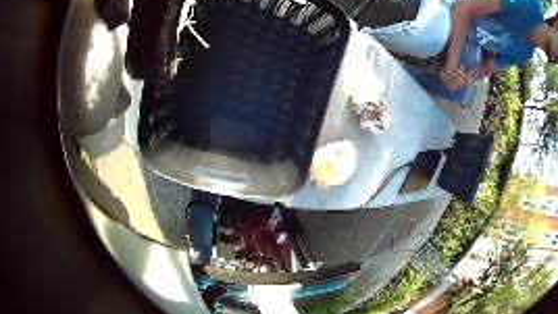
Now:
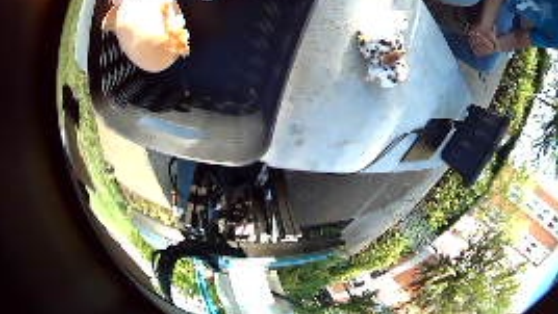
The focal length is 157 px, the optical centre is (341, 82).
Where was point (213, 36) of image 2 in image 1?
[249, 107]
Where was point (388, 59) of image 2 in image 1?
[374, 114]
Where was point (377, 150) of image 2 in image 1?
[376, 185]
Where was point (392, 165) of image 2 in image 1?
[391, 198]
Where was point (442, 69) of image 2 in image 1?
[421, 110]
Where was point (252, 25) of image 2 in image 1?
[279, 99]
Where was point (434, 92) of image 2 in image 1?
[417, 130]
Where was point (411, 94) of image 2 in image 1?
[397, 135]
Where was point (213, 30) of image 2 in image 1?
[249, 103]
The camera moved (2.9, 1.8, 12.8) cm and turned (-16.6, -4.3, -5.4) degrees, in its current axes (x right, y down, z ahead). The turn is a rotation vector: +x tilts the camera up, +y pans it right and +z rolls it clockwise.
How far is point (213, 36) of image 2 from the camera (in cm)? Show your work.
Same point in image 1: (249, 107)
Lens distortion: too large to triangulate
Depth ≈ 20.4 cm
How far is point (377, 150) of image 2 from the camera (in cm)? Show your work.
Same point in image 1: (376, 185)
Lens distortion: too large to triangulate
Depth ≈ 53.7 cm
